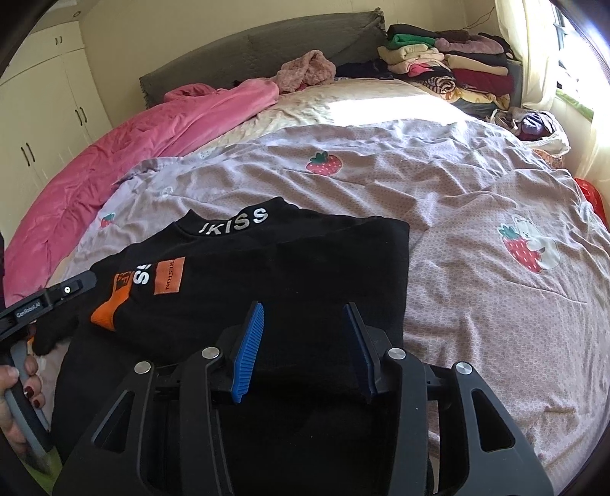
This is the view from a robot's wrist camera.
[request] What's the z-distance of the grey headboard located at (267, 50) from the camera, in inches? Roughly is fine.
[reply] 51 inches.
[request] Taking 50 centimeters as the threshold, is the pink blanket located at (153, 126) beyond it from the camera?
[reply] Yes.
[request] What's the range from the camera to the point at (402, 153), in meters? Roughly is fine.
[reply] 0.30 meters.
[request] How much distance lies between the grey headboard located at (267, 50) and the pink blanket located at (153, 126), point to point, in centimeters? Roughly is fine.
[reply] 128 centimeters.
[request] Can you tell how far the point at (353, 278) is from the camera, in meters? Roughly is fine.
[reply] 0.19 meters.
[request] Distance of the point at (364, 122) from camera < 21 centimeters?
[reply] No.
